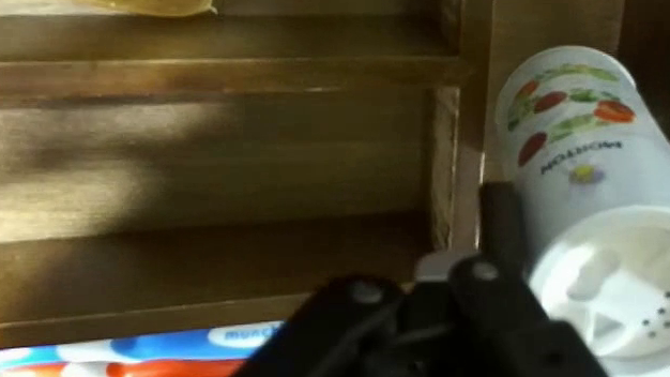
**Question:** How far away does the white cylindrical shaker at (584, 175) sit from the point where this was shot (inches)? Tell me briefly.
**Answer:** In this image, the depth of the white cylindrical shaker at (584, 175) is roughly 5.7 inches.

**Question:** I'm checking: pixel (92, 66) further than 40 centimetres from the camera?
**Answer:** no

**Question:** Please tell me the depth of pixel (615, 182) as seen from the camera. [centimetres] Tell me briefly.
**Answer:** Seen from the camera, pixel (615, 182) lies at a depth of 13.8 centimetres.

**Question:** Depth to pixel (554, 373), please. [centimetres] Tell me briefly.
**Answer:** Measured from the camera, pixel (554, 373) is 9.2 centimetres away.

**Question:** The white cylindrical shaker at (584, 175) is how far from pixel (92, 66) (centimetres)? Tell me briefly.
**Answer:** The distance of pixel (92, 66) from the white cylindrical shaker at (584, 175) is about 11.8 centimetres.

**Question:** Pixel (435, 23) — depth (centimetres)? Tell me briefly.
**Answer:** Pixel (435, 23) appears at a camera distance of 23.0 centimetres.

